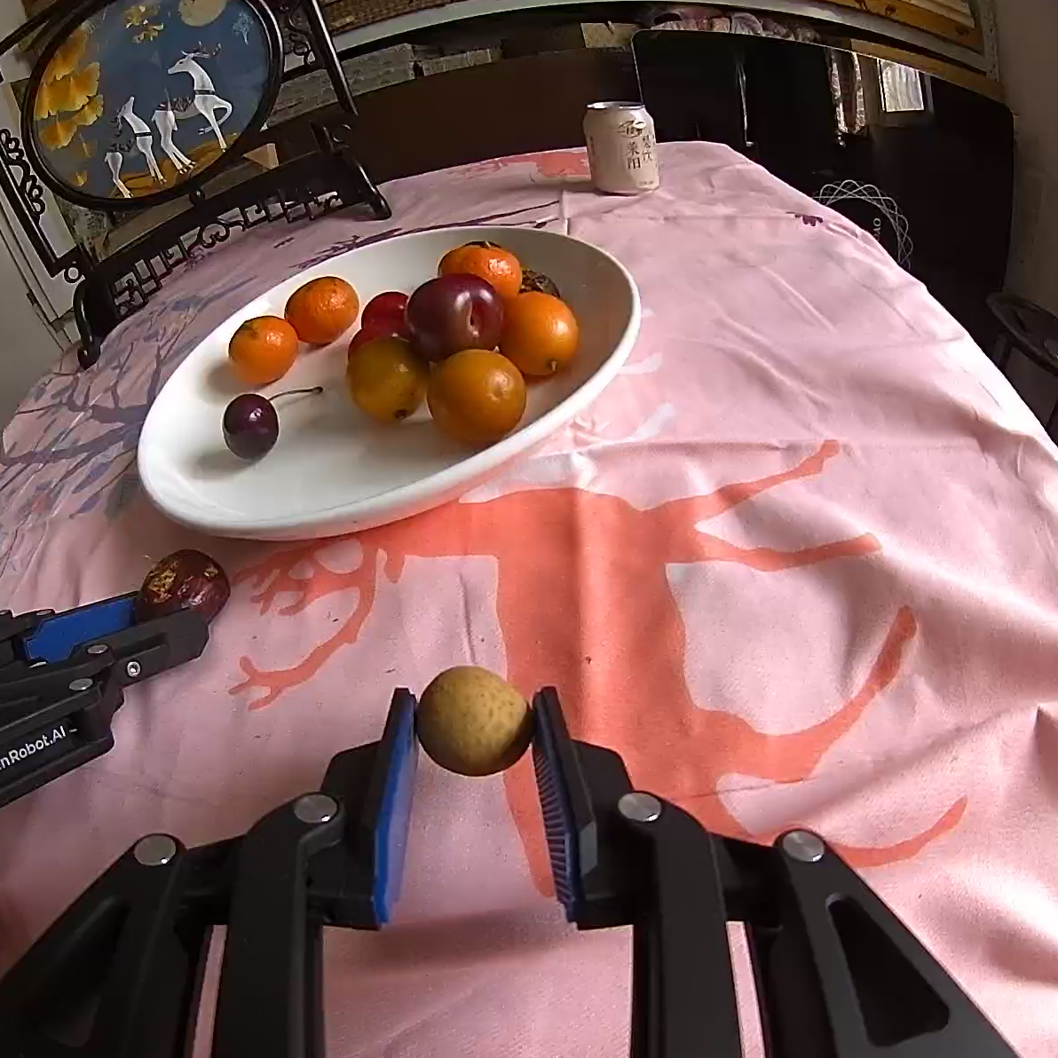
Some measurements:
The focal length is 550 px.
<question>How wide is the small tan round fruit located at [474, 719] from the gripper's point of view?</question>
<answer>1.0 in</answer>
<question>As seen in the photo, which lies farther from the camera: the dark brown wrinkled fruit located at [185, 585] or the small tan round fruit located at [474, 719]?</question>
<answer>the dark brown wrinkled fruit</answer>
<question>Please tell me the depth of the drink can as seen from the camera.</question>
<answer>14.2 in</answer>
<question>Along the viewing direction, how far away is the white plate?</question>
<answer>8.5 in</answer>
